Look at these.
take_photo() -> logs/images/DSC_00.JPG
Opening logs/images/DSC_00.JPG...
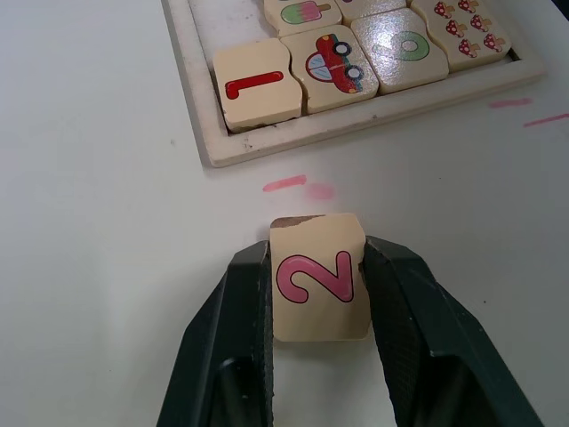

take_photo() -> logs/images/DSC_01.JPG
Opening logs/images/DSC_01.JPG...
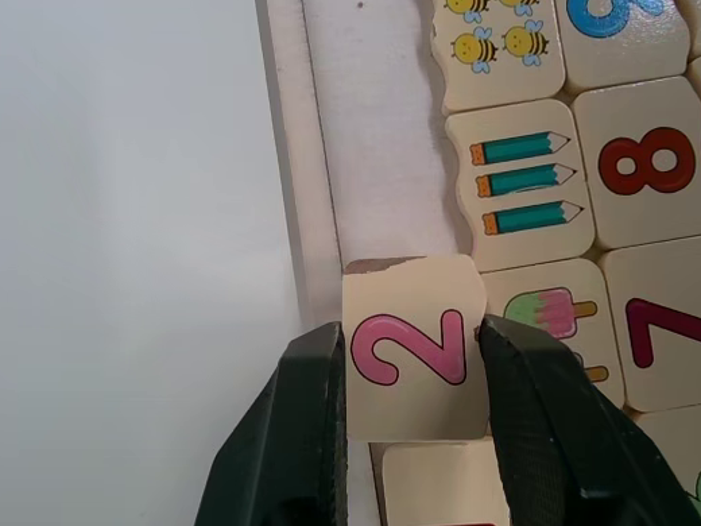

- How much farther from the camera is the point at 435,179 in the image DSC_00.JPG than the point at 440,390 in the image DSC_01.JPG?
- 22mm
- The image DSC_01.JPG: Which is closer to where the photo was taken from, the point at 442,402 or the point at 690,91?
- the point at 442,402
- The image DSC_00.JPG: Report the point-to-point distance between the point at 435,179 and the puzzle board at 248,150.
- 63mm
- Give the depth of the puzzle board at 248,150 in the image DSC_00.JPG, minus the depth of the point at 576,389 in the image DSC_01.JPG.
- 48mm
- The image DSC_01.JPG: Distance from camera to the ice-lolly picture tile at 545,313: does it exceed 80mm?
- yes
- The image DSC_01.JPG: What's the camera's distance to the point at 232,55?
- 128mm
